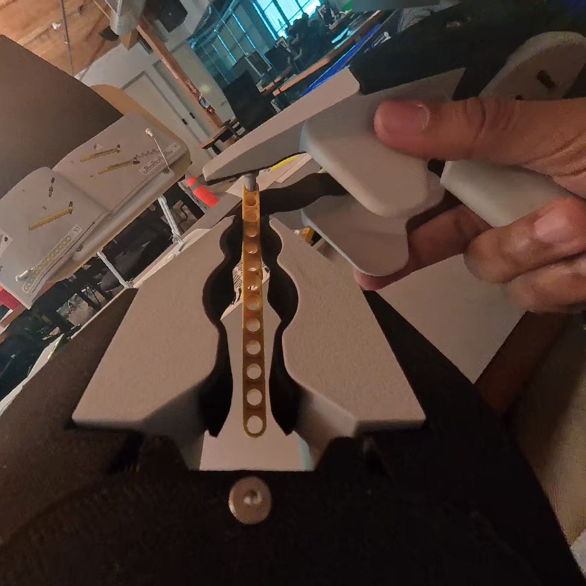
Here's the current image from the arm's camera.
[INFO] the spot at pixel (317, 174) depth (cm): 17
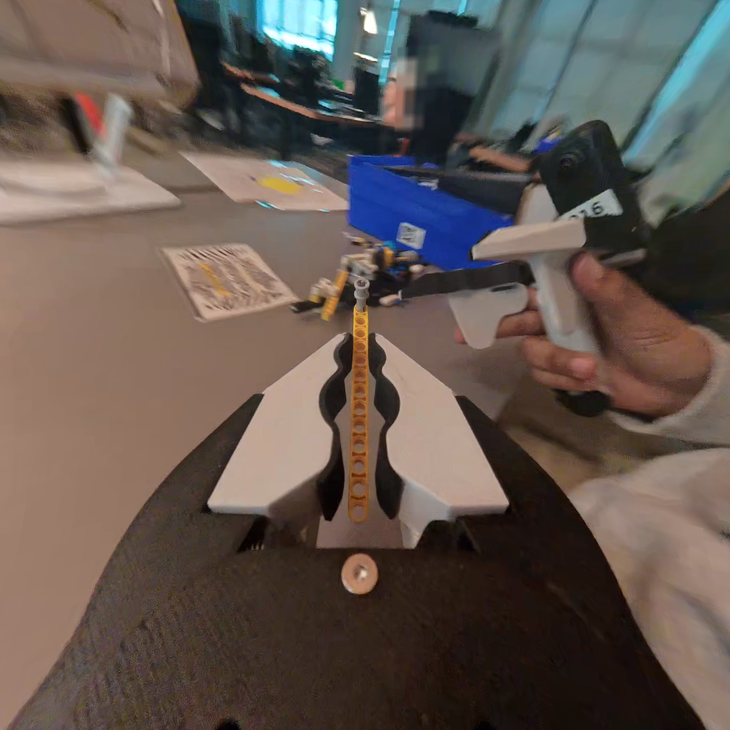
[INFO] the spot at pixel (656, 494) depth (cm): 18
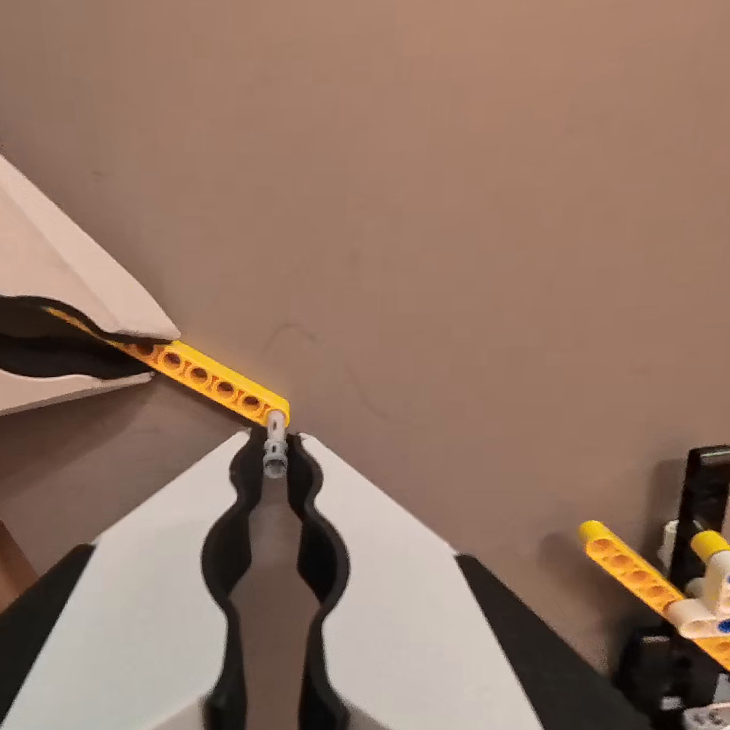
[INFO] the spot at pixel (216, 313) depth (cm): 16
